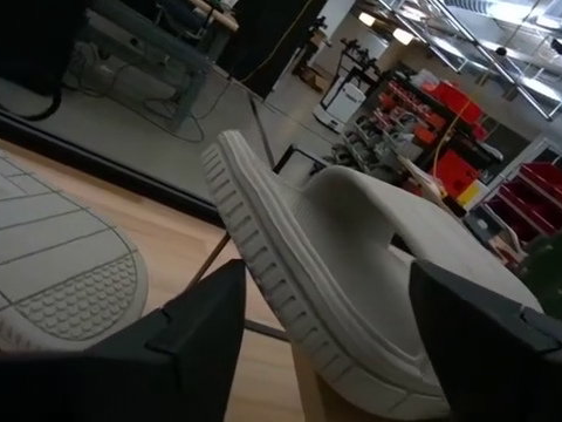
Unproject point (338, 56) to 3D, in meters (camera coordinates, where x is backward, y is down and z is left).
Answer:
(-5.101, -2.079, -0.785)

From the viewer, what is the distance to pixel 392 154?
307.4 cm

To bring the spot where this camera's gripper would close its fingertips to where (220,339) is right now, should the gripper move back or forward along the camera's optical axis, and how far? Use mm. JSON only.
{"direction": "back", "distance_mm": 28}

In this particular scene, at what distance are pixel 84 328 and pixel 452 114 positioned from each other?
306.1 centimetres

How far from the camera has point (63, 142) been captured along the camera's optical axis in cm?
40.7

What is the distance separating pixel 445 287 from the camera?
0.08 meters

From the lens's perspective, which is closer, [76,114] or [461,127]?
[76,114]

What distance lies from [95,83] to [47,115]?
0.74m

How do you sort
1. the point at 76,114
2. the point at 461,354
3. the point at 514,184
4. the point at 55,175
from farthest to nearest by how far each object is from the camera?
the point at 514,184 > the point at 76,114 > the point at 55,175 > the point at 461,354

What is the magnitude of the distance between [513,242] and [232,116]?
2799mm

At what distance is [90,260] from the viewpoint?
236mm

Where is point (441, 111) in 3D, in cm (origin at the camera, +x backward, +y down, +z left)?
(-288.4, -76.4, -124.5)

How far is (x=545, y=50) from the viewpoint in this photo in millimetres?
4422

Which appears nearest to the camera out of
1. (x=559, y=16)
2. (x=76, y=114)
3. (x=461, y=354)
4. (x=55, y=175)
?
(x=461, y=354)

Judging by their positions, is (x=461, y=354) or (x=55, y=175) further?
(x=55, y=175)

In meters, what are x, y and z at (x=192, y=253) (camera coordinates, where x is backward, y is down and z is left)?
(-0.414, 0.046, 0.095)

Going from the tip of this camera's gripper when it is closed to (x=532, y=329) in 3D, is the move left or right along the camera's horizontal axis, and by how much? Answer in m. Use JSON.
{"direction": "right", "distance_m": 0.029}

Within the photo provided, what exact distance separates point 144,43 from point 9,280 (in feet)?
9.46

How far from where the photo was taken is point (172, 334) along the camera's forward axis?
2.53 inches

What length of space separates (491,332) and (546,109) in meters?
5.73

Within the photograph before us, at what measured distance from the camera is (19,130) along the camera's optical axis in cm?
38.4

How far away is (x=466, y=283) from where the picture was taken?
86 millimetres

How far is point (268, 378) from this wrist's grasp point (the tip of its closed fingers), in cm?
26.7

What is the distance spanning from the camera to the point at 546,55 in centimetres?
442.1

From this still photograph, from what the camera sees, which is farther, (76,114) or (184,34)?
(184,34)

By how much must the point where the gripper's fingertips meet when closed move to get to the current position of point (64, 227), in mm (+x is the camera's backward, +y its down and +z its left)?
(-141, -9, 154)

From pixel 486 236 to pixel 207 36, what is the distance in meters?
2.17
